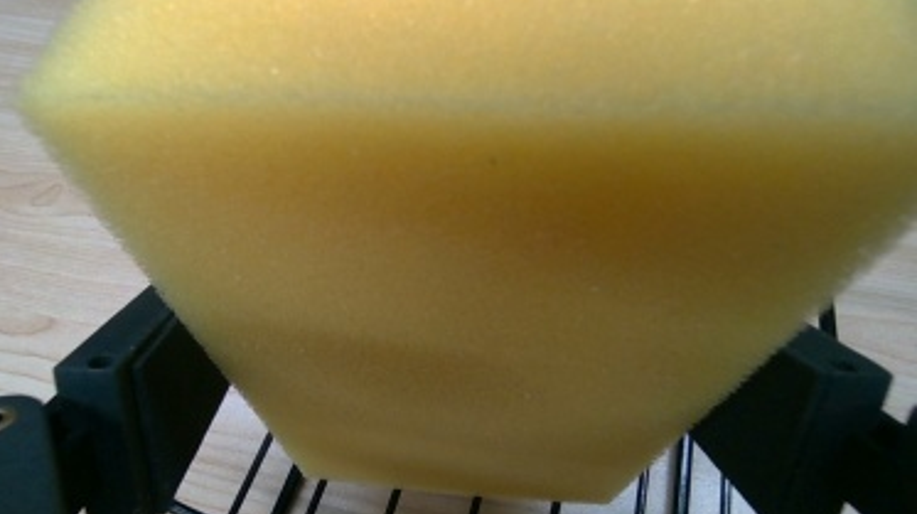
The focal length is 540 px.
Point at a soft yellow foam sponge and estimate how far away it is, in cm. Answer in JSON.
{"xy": [490, 247], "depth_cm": 4.2}
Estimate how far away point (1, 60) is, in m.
0.315
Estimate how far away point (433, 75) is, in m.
0.033
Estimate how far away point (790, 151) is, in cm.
3.2
